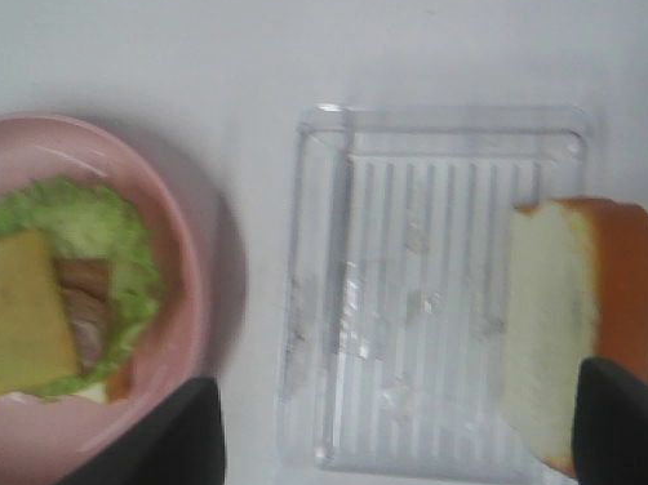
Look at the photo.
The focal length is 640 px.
Q: Can you tell how far the plate at <31, 441> is from the camera? Reply in plain English.
A: 0.362 m, roughly.
Q: tcp to the slice at <22, 338> along the approach axis, how far
Reply in plain English.
A: Approx. 0.192 m.
Q: which direction should the robot hand go, and how much, to face the plate at <31, 441> straight on
Reply in plain English.
A: Shift 0.192 m to the left and 0.158 m down.
Q: Determine whether the slice at <22, 338> is positioned to the right of the gripper in the frame.
A: No.
